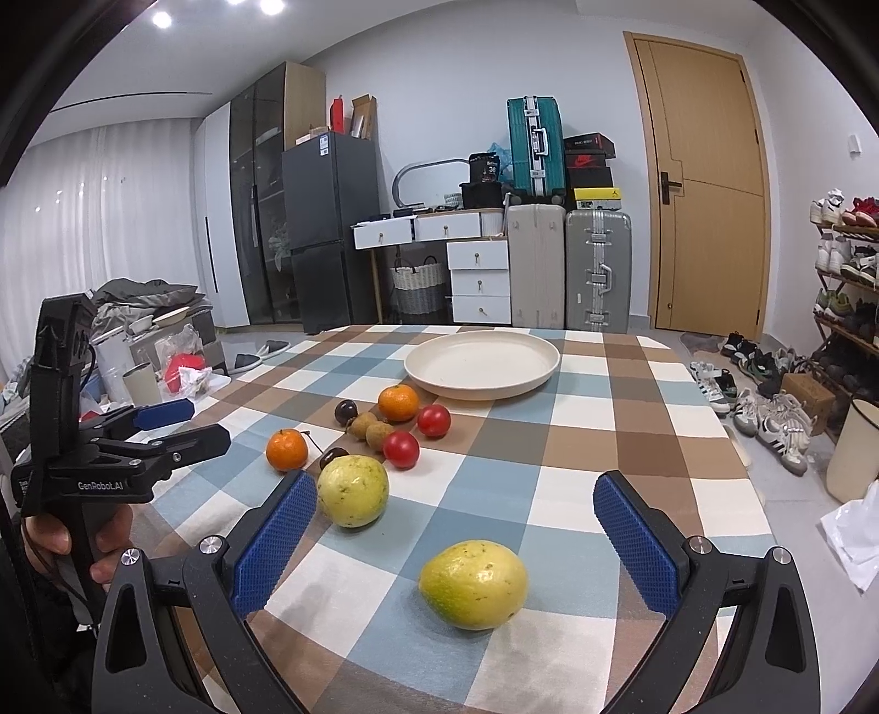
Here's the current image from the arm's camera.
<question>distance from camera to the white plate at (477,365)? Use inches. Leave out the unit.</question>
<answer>17.8</answer>
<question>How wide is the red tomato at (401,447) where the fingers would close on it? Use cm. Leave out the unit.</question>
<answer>3.0</answer>
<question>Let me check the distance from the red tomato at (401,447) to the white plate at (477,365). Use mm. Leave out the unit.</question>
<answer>215</answer>
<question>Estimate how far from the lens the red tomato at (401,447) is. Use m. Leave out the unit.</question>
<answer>0.264</answer>
